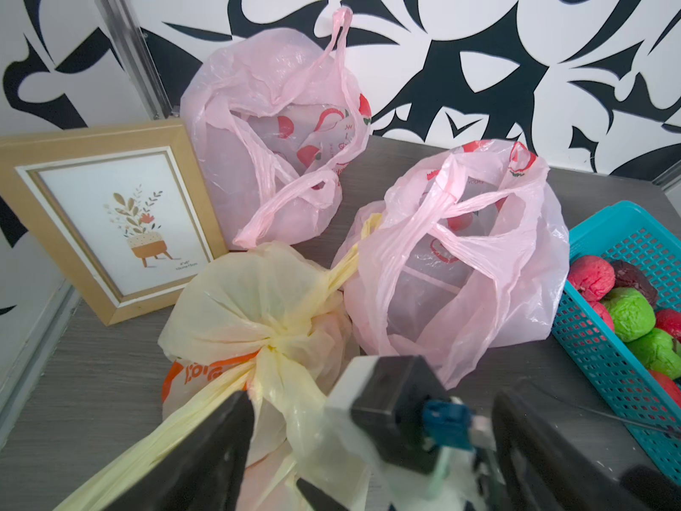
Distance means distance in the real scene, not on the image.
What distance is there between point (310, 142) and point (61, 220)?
31.1 centimetres

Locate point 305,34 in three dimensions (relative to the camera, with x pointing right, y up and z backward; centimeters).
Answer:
(-5.3, 32.0, -43.9)

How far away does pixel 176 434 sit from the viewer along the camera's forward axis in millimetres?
216

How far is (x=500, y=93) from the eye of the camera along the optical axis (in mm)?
516

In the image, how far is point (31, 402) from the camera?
31.9 centimetres

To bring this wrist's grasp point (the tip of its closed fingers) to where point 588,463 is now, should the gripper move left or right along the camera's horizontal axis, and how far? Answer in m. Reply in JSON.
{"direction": "right", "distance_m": 0.048}

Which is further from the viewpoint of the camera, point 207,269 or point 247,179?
point 247,179

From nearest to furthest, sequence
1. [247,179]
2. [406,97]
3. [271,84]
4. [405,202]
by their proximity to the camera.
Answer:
1. [405,202]
2. [247,179]
3. [271,84]
4. [406,97]

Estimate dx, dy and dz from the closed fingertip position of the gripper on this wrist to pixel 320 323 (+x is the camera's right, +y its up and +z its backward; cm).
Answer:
(-2.6, -1.3, -18.1)

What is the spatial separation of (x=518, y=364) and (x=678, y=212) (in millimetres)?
670

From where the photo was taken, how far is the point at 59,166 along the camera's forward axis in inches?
9.74

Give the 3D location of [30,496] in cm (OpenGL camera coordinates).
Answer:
(-27.3, -20.0, -28.5)

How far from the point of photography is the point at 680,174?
61.7 cm

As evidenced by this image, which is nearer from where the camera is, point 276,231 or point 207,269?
point 207,269

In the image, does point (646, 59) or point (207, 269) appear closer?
point (207, 269)

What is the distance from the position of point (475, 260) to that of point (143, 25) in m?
0.567

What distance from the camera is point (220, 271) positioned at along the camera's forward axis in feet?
0.865

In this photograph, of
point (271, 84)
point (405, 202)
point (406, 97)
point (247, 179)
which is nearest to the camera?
point (405, 202)

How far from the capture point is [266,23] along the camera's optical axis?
0.433 meters

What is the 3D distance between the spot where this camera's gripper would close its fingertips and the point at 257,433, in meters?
0.171

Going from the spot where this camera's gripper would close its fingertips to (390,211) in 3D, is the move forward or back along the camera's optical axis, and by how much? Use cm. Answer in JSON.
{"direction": "forward", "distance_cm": 16.2}

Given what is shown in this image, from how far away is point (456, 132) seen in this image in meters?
0.584

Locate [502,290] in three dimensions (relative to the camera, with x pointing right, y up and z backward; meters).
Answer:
(0.144, -0.029, -0.241)

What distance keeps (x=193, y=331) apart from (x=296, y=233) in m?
0.176

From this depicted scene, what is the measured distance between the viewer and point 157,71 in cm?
50.0

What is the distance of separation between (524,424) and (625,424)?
0.468 metres

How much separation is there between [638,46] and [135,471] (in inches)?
32.96
